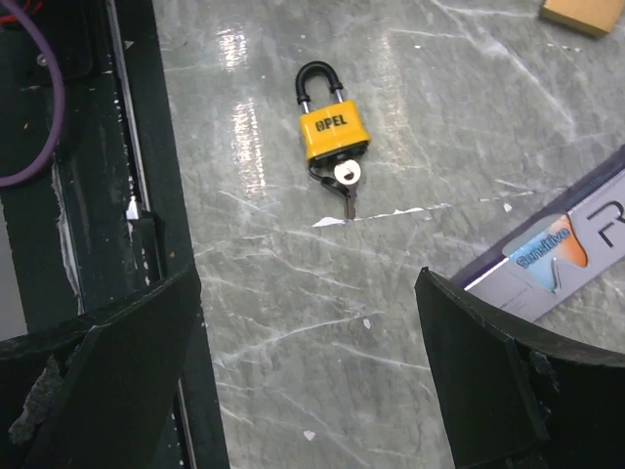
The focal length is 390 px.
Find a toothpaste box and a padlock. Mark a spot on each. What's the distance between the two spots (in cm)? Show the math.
Toothpaste box: pixel (573, 238), depth ≈ 25.8 cm
Padlock: pixel (335, 134), depth ≈ 27.7 cm
Difference in the image plane ≈ 17.7 cm
Depth difference = 27.7 − 25.8 = 1.9 cm
Total distance = √(difference in the image plane² + depth difference²) = √(17.7² + 1.9²) = 17.8 cm
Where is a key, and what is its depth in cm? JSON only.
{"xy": [346, 171], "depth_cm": 29.5}
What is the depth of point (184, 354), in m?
0.136
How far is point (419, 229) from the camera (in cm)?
30.3
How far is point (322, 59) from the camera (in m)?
0.303
